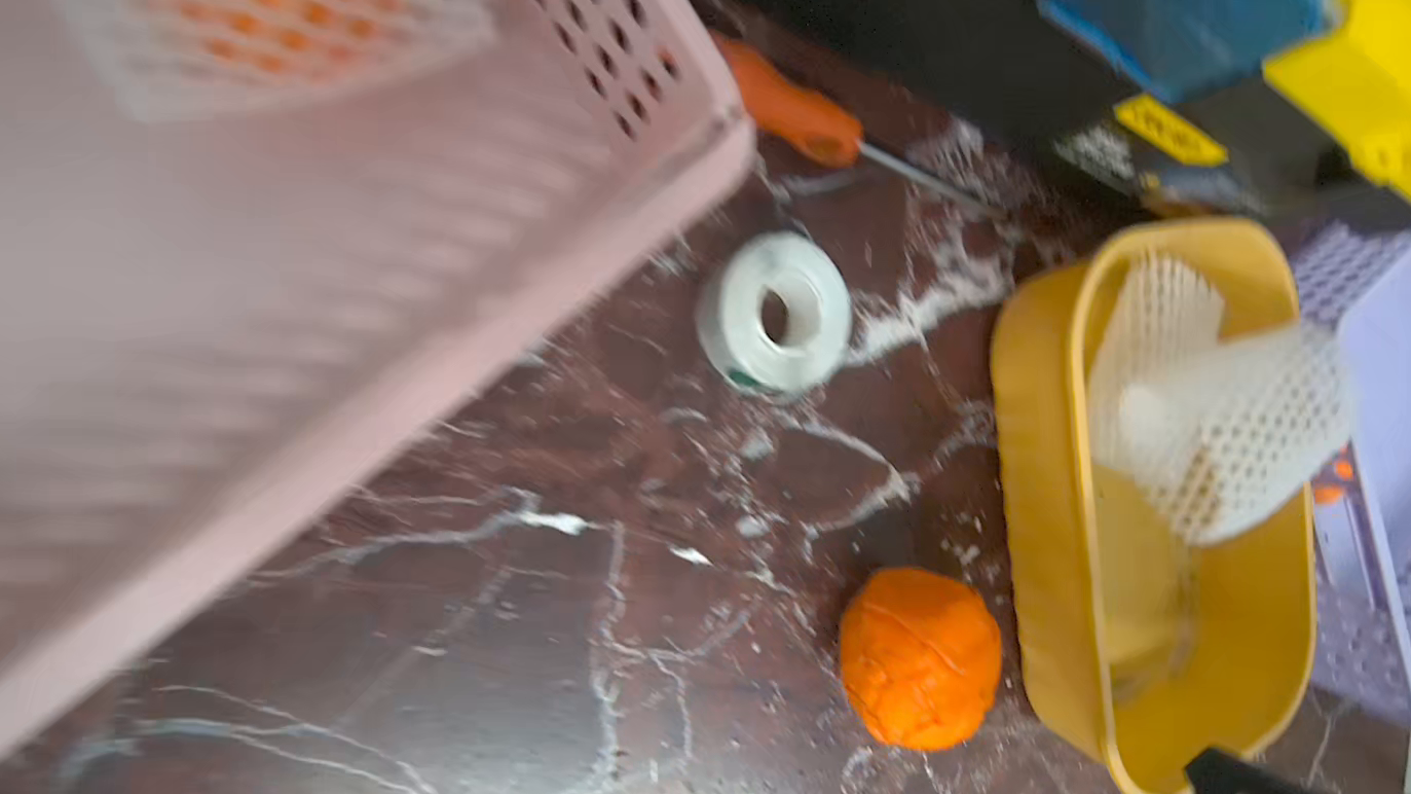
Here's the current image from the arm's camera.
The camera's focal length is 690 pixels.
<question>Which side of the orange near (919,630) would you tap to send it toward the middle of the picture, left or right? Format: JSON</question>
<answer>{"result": "right"}</answer>
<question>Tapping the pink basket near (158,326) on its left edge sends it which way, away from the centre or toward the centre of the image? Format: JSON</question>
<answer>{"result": "toward the centre"}</answer>
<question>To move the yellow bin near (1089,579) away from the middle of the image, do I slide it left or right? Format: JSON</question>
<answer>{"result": "right"}</answer>
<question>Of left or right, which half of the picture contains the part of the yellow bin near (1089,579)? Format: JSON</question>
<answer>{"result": "right"}</answer>
